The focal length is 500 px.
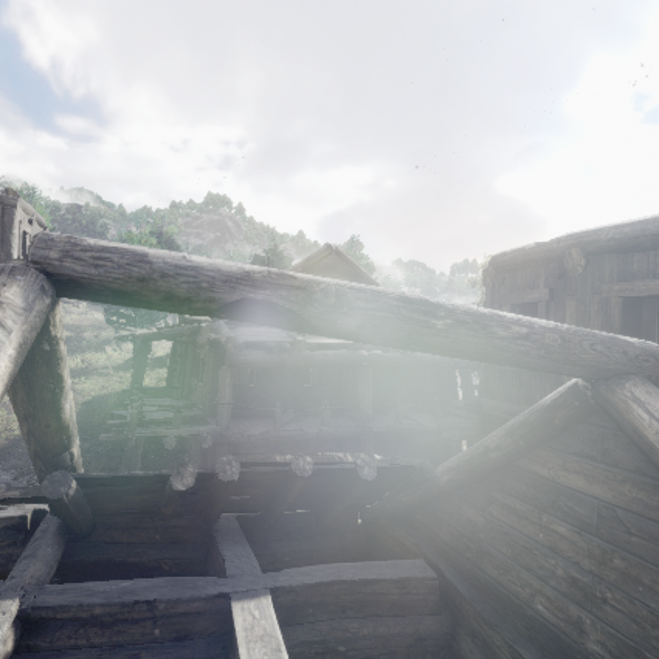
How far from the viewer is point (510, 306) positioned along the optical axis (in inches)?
366

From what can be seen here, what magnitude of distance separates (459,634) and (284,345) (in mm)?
10790

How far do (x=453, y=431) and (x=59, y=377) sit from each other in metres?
14.8

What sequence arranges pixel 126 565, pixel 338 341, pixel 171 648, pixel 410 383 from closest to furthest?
pixel 171 648 → pixel 126 565 → pixel 338 341 → pixel 410 383

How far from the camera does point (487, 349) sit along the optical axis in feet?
13.0

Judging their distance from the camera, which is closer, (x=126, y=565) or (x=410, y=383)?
(x=126, y=565)

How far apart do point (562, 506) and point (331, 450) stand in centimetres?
1369

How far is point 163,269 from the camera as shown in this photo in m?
3.43

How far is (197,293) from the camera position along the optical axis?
3457 mm

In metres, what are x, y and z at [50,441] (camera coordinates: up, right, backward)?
(-1.05, -2.69, -4.92)

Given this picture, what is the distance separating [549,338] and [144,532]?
6213mm

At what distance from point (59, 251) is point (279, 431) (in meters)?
12.3

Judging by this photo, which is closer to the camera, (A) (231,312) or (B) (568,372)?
(A) (231,312)

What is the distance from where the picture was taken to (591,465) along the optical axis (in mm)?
4455

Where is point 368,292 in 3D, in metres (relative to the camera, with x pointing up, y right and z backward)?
(0.30, 0.30, -3.78)

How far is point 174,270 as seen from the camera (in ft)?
11.3

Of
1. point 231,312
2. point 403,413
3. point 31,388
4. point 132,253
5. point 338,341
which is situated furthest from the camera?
point 403,413

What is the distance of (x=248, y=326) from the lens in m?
17.2

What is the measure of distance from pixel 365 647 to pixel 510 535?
201 centimetres

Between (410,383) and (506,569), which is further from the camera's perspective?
(410,383)

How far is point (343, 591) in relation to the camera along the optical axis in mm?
5671

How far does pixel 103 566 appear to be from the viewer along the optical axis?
727cm

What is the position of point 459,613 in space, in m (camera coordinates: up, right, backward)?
(-3.10, 1.44, -5.79)
